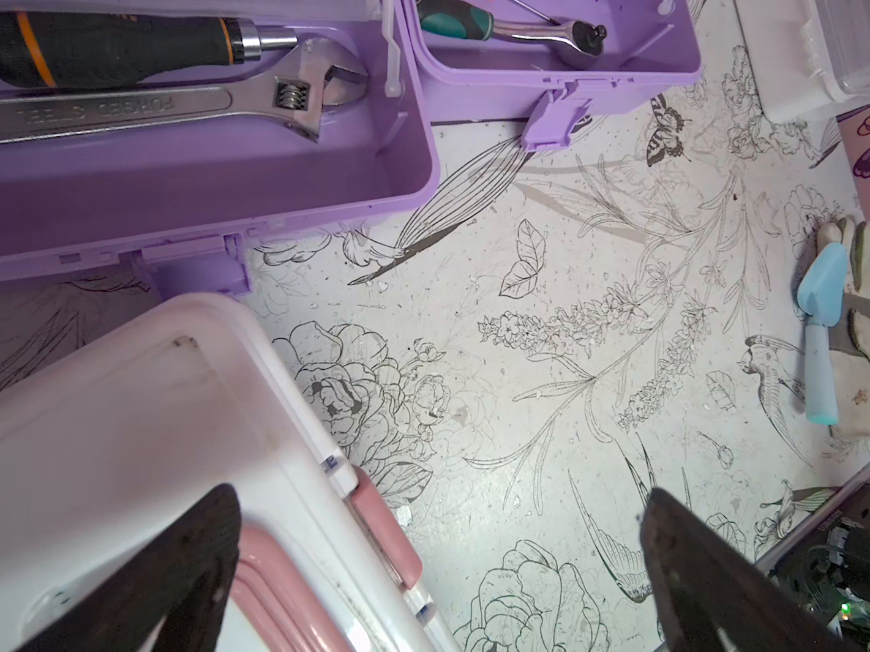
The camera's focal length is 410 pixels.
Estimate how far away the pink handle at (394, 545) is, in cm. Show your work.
Actual span ≈ 5.0 cm
Edges: (358, 486), (417, 581)
Span in the image = √((417 - 358)² + (581 - 486)²) = 112 px
Depth = focal length × actual span / span in the image = 410 × 5.0 / 112 = 18.3 cm
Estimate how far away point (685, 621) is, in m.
0.080
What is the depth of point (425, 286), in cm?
30.1
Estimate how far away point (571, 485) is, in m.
0.327
